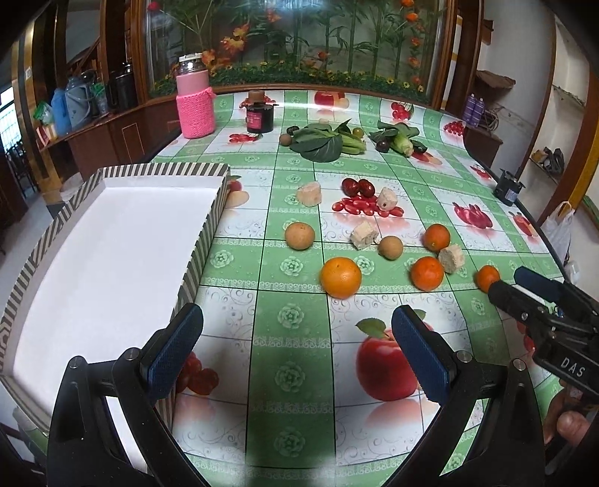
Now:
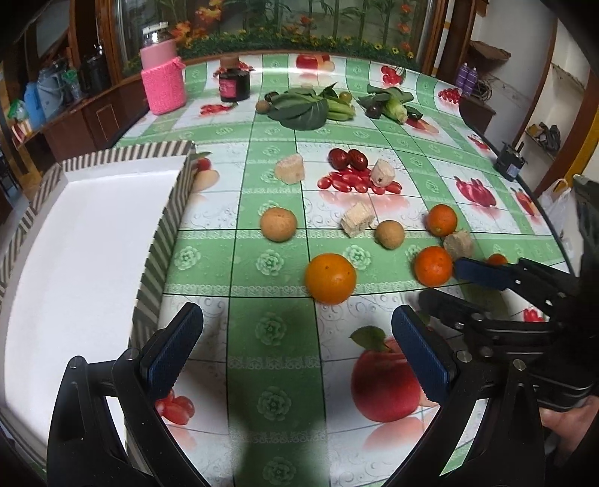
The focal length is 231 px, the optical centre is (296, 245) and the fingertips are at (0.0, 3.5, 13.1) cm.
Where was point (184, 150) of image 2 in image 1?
[220, 171]
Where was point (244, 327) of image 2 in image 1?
[268, 313]
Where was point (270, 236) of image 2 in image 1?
[292, 245]
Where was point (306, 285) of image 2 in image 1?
[321, 284]
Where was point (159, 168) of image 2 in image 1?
[195, 185]
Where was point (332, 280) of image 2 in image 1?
[341, 276]
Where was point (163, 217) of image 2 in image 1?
[206, 222]
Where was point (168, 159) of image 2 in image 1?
[205, 178]
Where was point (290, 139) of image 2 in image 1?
[309, 169]
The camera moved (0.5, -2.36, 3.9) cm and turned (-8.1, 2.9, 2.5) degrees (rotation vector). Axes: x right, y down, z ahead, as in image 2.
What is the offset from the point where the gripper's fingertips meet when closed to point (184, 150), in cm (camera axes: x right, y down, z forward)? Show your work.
In image 1: (220, 171)
Lens distortion: too large to triangulate
Depth by eye: about 20.6 cm
Right of the camera: about -11.8 cm
Down from the camera: about -9.9 cm
Offset = (right, down, depth) - fingertips = (-11.8, -9.9, 20.6) - (0.0, 3.5, 13.1) = (-11.8, -13.4, 7.5) cm
Would the fingertips close on that exact spot? no
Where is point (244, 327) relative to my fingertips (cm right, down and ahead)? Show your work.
In image 1: (268, 313)
Lens distortion: small
Corrected for the turn = (268, 313) rotated by (8.1, -2.9, -2.5) degrees = (259, 280)
Disparity in y = 280 - 327 = -47 px
Pixels from centre = 280 - 245 = 35 px
Depth = (focal length * move down - pixels from centre * move ahead) / disparity = (231 * (-2.36) - 35 * 3.9) / (-47) = (-545.16 - 136.5) / (-47) = -681.66 / (-47) = 14.5 cm
Right of the camera: about -3.5 cm
Down from the camera: about 5.5 cm
Offset = (right, down, depth) - fingertips = (-3.5, 5.5, 14.5) - (0.0, 3.5, 13.1) = (-3.5, 2.0, 1.4) cm
Would the fingertips close on that exact spot? no
